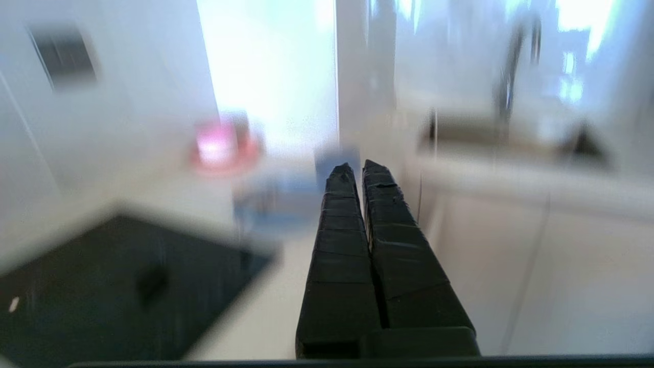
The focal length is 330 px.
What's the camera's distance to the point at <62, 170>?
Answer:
0.641 m.
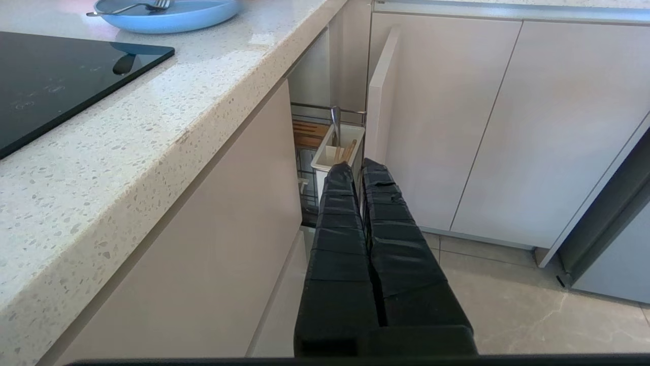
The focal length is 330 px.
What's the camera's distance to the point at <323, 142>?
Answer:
0.689 m.
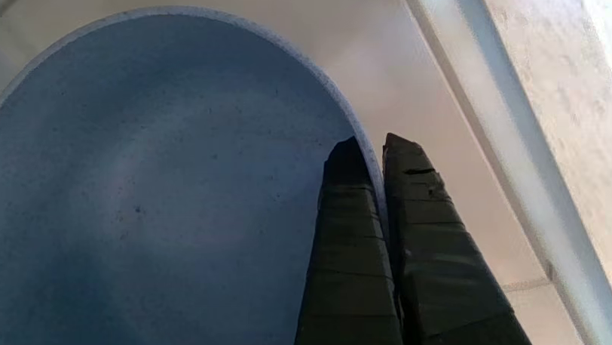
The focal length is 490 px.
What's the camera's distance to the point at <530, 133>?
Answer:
0.249 m.
